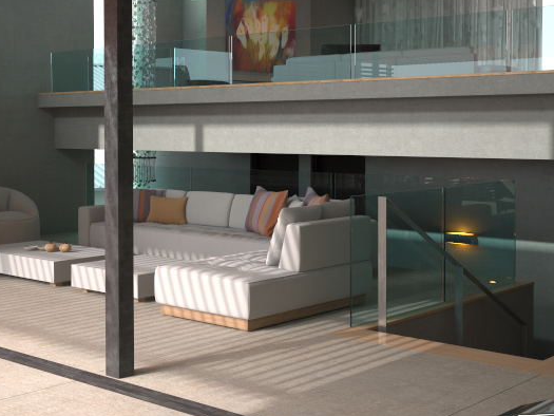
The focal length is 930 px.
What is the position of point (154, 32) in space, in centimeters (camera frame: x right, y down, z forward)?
(-178, -256, 1339)

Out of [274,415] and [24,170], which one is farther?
[24,170]

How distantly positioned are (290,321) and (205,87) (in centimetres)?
409

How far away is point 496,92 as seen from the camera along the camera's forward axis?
8.34 m

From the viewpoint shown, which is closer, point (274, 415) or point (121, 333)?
point (274, 415)

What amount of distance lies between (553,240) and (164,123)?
4710 mm

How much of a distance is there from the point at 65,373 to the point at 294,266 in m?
2.19

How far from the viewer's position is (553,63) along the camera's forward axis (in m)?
8.21

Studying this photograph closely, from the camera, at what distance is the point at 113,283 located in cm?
556

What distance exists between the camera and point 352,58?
11.7 meters

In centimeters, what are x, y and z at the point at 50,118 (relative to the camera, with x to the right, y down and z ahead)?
(-317, -124, 1279)

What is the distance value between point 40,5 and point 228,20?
3306mm

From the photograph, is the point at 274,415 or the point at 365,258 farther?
the point at 365,258

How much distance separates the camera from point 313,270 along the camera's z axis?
24.3 ft

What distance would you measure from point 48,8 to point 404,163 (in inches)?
212

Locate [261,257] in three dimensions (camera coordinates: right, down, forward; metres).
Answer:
(-0.14, 0.41, 7.89)

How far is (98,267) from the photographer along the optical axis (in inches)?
325

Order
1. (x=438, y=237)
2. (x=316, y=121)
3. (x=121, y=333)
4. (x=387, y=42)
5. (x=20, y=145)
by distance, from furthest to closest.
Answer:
(x=20, y=145)
(x=316, y=121)
(x=387, y=42)
(x=438, y=237)
(x=121, y=333)

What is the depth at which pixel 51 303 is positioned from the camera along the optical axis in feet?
25.9

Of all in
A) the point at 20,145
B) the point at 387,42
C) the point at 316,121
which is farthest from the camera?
the point at 20,145

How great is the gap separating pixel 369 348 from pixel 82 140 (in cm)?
713

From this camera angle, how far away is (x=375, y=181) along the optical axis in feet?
33.3

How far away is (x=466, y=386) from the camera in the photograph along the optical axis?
18.2ft
